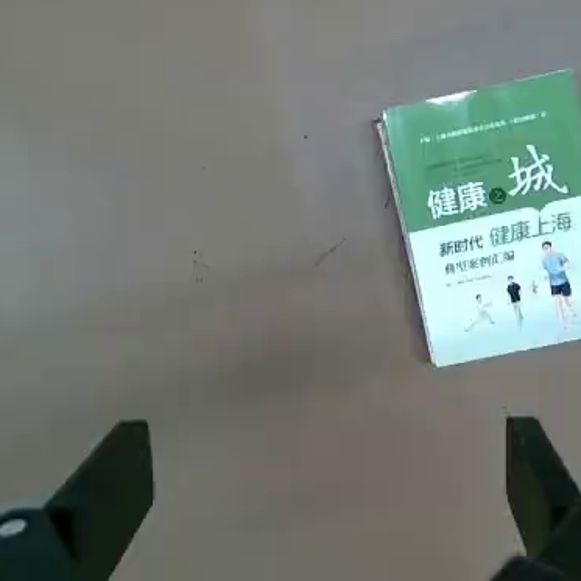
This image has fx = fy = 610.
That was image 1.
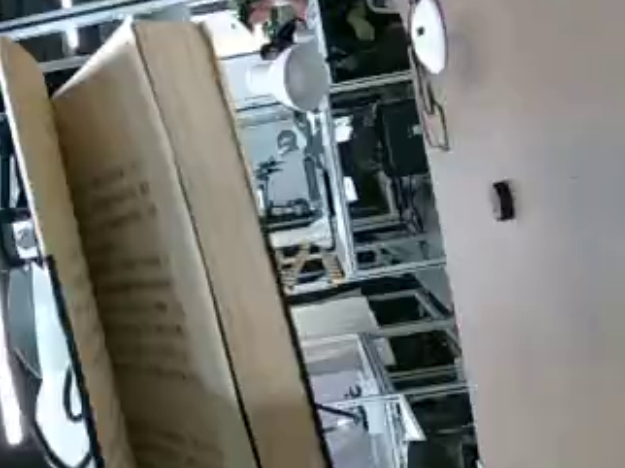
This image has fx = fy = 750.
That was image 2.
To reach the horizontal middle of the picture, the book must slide right.
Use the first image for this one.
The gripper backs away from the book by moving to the left.
